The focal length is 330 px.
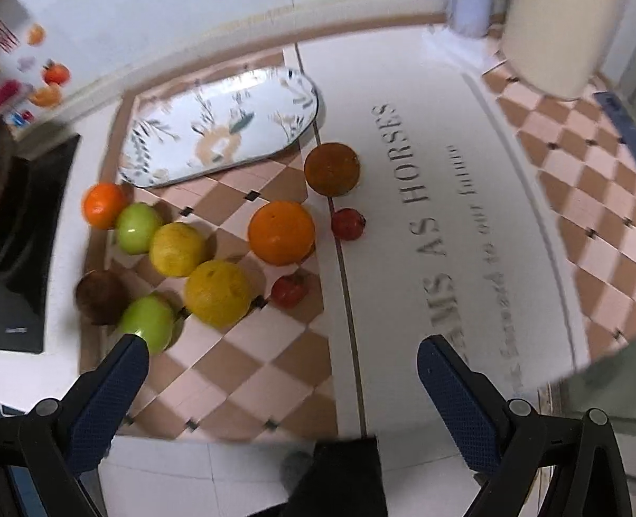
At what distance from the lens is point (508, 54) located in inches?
13.92

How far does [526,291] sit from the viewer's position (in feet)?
0.92

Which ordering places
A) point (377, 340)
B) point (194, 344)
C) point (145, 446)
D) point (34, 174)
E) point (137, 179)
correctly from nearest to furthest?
point (377, 340) < point (194, 344) < point (137, 179) < point (34, 174) < point (145, 446)

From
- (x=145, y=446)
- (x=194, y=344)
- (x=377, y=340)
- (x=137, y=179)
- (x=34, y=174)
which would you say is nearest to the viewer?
(x=377, y=340)

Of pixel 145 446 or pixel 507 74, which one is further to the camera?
pixel 145 446

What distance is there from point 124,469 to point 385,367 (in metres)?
1.36

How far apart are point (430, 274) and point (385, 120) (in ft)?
0.63

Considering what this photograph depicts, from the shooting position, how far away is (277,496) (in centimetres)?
90.1

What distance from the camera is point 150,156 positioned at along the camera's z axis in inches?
15.55

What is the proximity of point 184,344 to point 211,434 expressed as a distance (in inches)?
3.91

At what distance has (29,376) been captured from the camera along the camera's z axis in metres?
0.33

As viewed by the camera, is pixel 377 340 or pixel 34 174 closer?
pixel 377 340

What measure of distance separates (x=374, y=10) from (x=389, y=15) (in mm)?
29

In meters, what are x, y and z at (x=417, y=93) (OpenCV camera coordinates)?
(0.134, -0.210, 0.373)

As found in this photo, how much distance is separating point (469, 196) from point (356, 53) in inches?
10.77

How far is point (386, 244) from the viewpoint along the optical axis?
318mm

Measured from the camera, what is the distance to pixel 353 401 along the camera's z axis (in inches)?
10.88

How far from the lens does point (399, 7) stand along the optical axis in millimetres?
419

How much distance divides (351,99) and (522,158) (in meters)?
0.23

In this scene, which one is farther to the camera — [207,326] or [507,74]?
[507,74]

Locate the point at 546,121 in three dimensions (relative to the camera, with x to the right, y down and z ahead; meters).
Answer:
(0.318, -0.177, 0.334)

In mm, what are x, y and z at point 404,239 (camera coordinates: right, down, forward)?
(86, -18, 317)

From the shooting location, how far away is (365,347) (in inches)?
11.46
